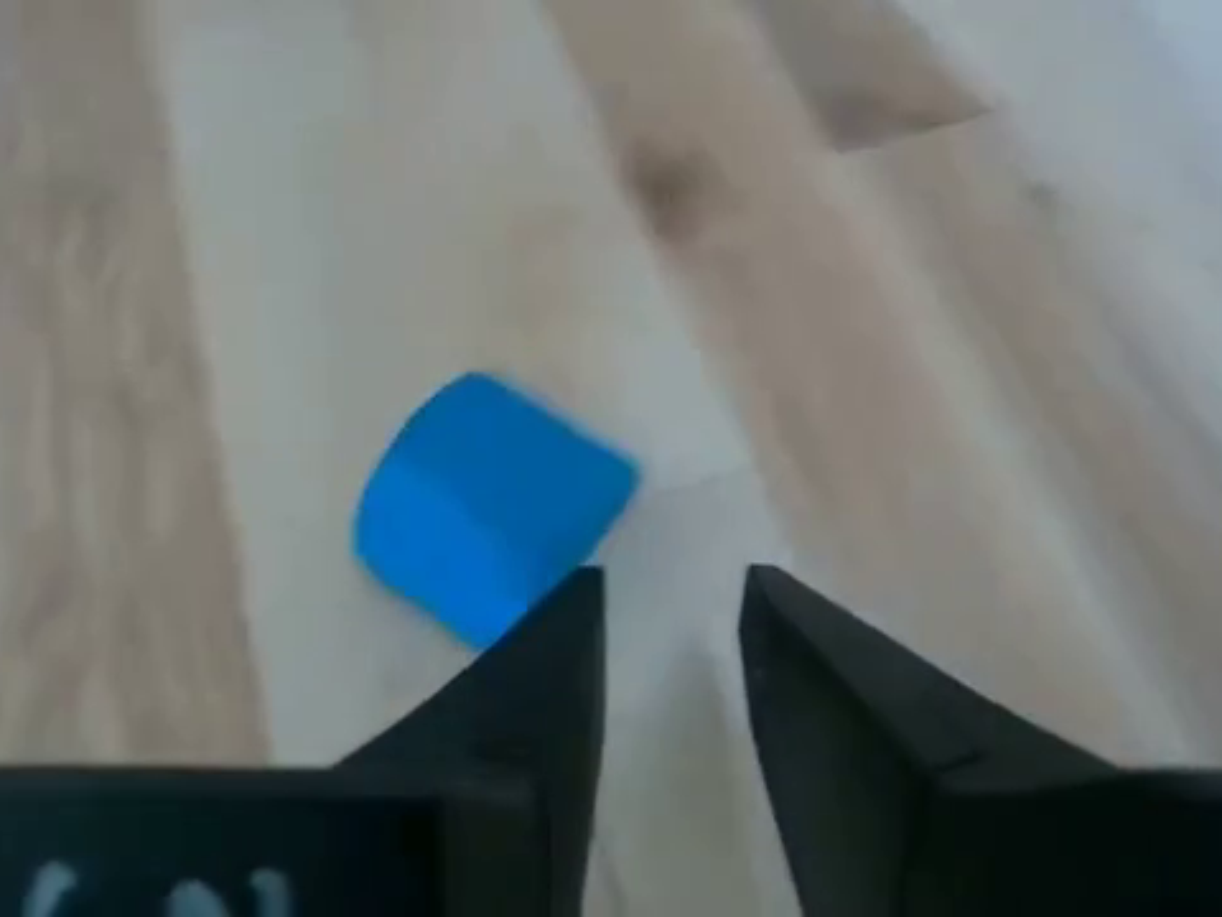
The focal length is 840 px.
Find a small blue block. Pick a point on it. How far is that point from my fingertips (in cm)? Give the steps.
Where the fingertips would meet: at (680, 608), depth ≈ 10.9 cm
Small blue block: at (495, 497), depth ≈ 11.7 cm
Ahead = object depth - fingertip depth = 11.7 - 10.9 = 0.8 cm
Right of the fingertips ≈ -2.5 cm
Down from the fingertips ≈ -1.4 cm
Straight-line distance = sqrt(ahead^2 + right^2 + down^2) = sqrt(0.8^2 + (-2.5)^2 + (-1.4)^2) = 3.0 cm
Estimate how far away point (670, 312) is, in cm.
14.4
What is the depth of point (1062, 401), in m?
0.14
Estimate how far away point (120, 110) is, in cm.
16.3
